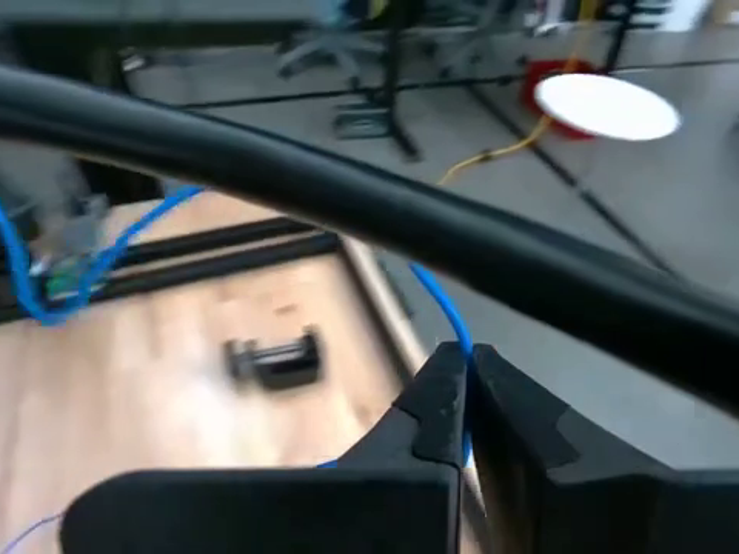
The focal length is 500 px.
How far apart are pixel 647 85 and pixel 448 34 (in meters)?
1.363

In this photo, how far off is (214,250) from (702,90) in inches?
144.06

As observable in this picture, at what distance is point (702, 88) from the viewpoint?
10.288ft

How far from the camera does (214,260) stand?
666 mm

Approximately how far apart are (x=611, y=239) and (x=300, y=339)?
181.0 cm

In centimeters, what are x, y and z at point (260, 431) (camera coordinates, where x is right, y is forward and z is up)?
(-10.7, 50.9, -15.5)

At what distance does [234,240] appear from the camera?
694 mm

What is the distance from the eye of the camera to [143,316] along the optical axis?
61.0 cm

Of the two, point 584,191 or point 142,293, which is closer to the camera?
point 142,293

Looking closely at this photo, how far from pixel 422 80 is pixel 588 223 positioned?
1.455 metres

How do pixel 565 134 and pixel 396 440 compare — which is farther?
pixel 565 134

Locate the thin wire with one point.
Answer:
(450,313)

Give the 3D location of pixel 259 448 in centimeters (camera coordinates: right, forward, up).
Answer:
(-10.6, 49.6, -16.7)

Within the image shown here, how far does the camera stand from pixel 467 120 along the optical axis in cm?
264.5

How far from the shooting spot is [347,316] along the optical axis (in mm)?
618

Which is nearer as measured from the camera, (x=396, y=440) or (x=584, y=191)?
(x=396, y=440)

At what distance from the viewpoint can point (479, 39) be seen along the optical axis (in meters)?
3.159

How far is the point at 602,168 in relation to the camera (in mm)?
2371
